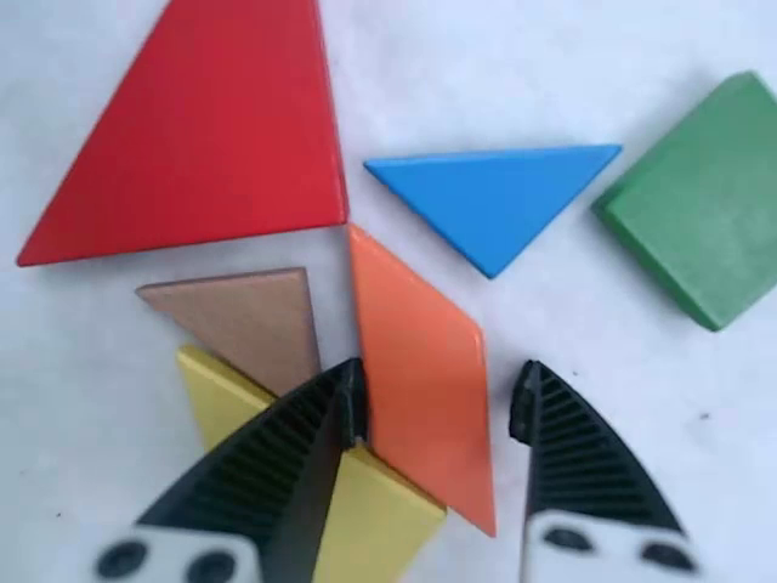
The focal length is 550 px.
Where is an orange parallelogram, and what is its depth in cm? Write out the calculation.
Position in the image: (419, 340)
Edges: (369, 386), (486, 373)
Span in the image = sqrt((486 - 369)^2 + (386 - 373)^2) = 118 px
Physical span ≈ 2.6 cm
Distance from the camera = focal length * physical span / span in the image = 550 * 2.6 / 118 = 12.1 cm
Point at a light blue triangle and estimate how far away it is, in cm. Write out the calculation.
Position in the image: (492, 201)
Edges: (492, 151), (500, 272)
Span in the image = sqrt((500 - 492)^2 + (272 - 151)^2) = 121 px
Physical span ≈ 2.4 cm
Distance from the camera = focal length * physical span / span in the image = 550 * 2.4 / 121 = 10.9 cm
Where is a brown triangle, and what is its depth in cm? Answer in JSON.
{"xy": [249, 323], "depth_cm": 11.6}
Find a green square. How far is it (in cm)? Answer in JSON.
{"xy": [704, 201], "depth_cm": 10.2}
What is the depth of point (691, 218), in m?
0.10
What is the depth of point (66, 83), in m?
0.11
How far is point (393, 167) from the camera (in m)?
0.11
